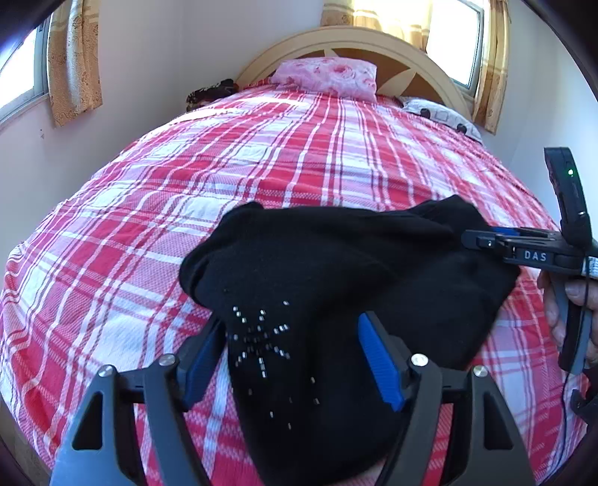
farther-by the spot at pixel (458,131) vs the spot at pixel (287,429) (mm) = 894
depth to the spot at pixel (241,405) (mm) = 87
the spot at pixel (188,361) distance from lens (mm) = 71
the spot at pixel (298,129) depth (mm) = 433
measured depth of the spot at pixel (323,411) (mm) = 88
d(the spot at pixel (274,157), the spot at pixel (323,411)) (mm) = 327
